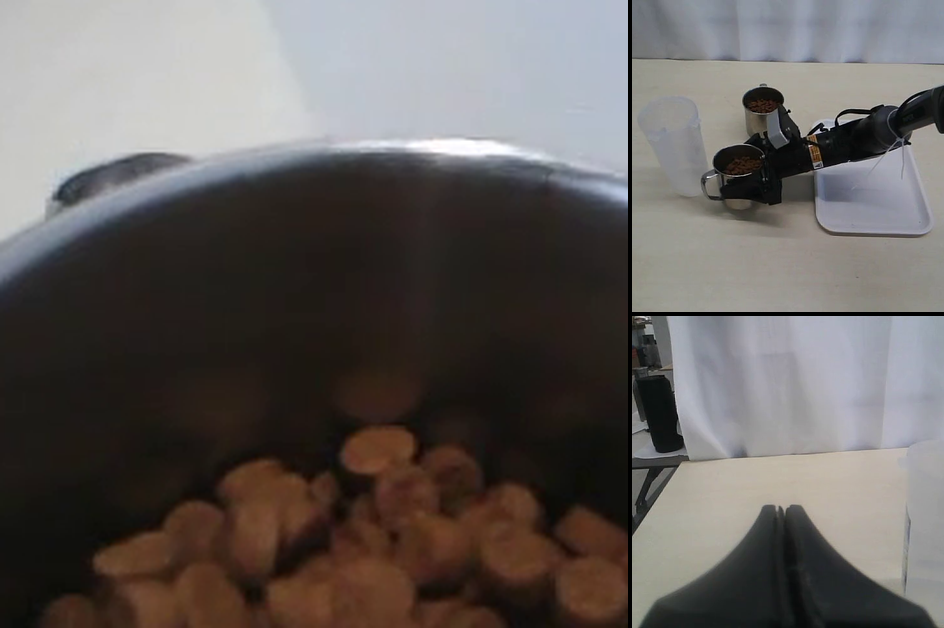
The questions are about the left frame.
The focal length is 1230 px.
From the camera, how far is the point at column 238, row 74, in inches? About 13.1 in.
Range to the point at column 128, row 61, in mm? Around 356 mm.
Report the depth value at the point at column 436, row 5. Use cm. Its depth is about 13.8 cm.
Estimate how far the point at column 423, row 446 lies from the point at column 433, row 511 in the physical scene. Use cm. Estimated: 1.3 cm.
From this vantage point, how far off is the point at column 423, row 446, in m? Estimated at 0.109 m.
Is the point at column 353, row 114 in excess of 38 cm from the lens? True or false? False.
